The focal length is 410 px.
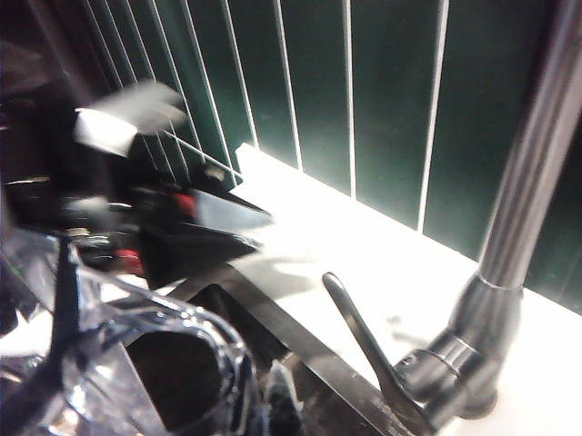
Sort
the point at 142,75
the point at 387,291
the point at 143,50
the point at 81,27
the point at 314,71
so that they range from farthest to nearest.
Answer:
the point at 81,27
the point at 142,75
the point at 143,50
the point at 387,291
the point at 314,71

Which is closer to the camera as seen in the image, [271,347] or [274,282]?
[271,347]

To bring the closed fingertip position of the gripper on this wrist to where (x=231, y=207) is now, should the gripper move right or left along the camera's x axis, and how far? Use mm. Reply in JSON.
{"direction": "left", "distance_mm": 40}

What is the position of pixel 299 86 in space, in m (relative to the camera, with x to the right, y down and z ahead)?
(0.003, -0.121, 0.384)

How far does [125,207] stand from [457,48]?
24.6cm

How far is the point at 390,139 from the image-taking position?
33.6cm

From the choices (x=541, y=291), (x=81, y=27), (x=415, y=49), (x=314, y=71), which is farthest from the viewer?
(x=81, y=27)

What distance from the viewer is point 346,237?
0.438 metres

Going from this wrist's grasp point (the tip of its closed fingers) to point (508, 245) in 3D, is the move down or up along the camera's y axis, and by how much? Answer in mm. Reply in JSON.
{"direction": "up", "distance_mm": 23}

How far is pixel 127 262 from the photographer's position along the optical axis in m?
0.290

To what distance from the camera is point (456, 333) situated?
259 millimetres

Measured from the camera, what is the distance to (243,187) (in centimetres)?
54.0

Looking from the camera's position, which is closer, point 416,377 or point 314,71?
point 416,377

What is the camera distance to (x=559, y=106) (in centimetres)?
14.9

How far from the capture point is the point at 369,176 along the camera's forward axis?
38.0cm

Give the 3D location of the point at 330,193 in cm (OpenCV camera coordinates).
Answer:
(3.6, -2.4, 43.5)

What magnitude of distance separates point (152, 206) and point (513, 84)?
24.9 cm

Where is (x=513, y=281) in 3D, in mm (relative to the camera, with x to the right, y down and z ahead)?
(112, 33, 215)

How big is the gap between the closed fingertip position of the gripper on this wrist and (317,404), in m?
0.265

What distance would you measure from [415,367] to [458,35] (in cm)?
19.9

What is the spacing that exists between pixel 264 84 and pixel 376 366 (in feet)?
0.981

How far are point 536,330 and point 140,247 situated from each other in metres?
0.300

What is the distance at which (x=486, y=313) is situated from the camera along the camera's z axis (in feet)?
0.772

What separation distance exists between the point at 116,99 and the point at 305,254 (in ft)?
0.824

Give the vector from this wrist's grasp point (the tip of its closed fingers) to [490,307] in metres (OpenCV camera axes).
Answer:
(0.117, 0.013, 0.136)

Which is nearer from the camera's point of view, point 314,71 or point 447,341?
point 447,341

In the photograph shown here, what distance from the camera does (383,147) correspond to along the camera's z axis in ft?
1.141
